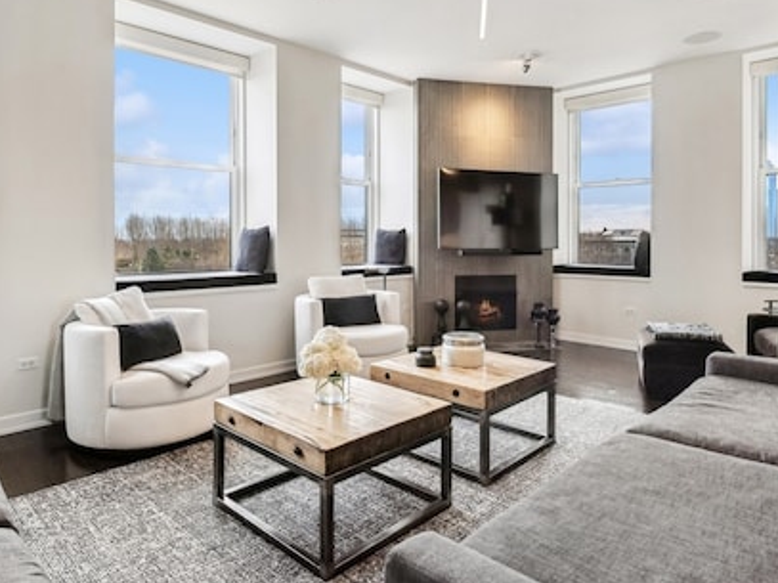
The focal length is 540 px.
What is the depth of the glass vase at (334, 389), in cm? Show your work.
Endpoints: (314, 389), (349, 389)
Actual size ~ 15.6 cm
Size in pixels = 349 - 314 = 35 px
Depth = focal length * actual size / size in pixels = 540 * 15.6 / 35 = 240.7 cm
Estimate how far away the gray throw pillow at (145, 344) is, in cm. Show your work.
Endpoints: (119, 348), (180, 337)
Actual size ~ 36.3 cm
Size in pixels = sqrt((180 - 119)**2 + (348 - 337)**2) = 62 px
Depth = focal length * actual size / size in pixels = 540 * 36.3 / 62 = 316.2 cm
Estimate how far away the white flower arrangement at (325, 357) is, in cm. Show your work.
Endpoints: (297, 362), (361, 362)
Actual size ~ 27.3 cm
Size in pixels = 361 - 297 = 64 px
Depth = focal length * actual size / size in pixels = 540 * 27.3 / 64 = 230.3 cm
